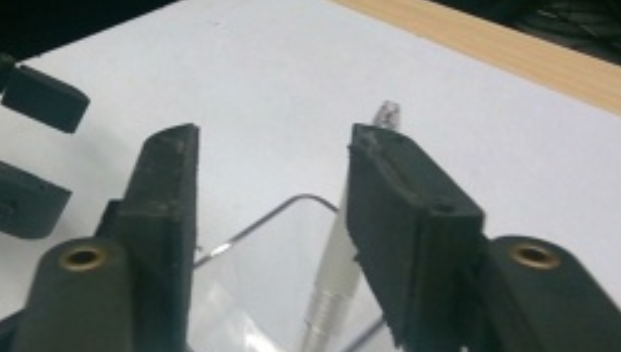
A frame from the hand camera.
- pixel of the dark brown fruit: no dark brown fruit visible
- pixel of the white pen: (335, 277)
